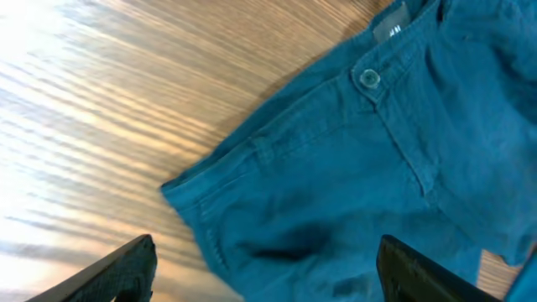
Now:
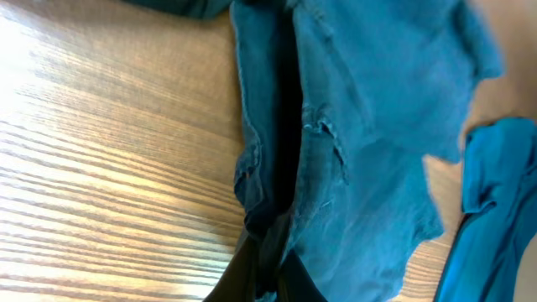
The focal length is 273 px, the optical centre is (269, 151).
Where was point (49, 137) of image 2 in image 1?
[133, 102]
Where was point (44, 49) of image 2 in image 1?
[133, 12]
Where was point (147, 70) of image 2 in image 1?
[226, 38]
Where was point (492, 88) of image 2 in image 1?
out of view
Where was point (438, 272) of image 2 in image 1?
[506, 282]
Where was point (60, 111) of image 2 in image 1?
[144, 76]
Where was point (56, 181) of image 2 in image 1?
[137, 145]
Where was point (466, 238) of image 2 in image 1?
out of view
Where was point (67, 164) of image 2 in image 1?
[147, 129]
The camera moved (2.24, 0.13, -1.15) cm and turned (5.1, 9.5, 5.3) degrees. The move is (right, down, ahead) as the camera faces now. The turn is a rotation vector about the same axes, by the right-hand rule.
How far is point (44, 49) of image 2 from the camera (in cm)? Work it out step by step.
In image 1: (133, 12)
Lens distortion: small
With the camera's turn undone = (133, 12) rotated by (-5.1, -9.5, -5.3) degrees = (66, 44)
Parallax in x = 66 - 44 = 22 px
Pixels from centre = 66 - 269 = -203 px
Depth = (focal length * move right - pixels from centre * move ahead) / parallax = (273 * 2.24 - (-203) * (-1.15)) / 22 = (611.52 - 233.45) / 22 = 378.07 / 22 = 17.2 cm
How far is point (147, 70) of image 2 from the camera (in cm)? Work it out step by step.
In image 1: (226, 38)
Lens distortion: small
With the camera's turn undone = (226, 38) rotated by (-5.1, -9.5, -5.3) degrees = (171, 68)
Parallax in x = 171 - 147 = 24 px
Pixels from centre = 171 - 269 = -98 px
Depth = (focal length * move right - pixels from centre * move ahead) / parallax = (273 * 2.24 - (-98) * (-1.15)) / 24 = (611.52 - 112.7) / 24 = 498.82 / 24 = 20.8 cm
